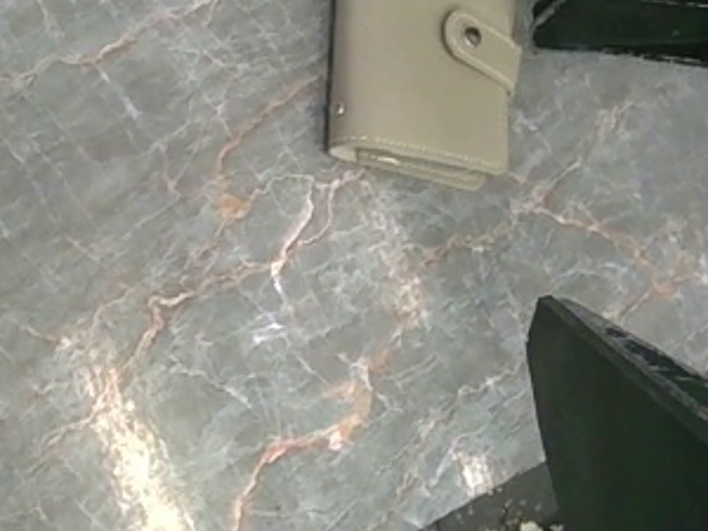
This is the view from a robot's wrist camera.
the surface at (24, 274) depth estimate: 32.7 cm
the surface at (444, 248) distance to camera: 41.2 cm
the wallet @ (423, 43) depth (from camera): 41.0 cm
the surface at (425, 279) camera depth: 40.6 cm
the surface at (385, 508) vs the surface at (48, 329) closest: The surface at (48, 329)
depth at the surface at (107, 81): 35.0 cm
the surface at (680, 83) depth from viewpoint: 49.5 cm
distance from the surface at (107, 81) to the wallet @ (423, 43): 13.1 cm
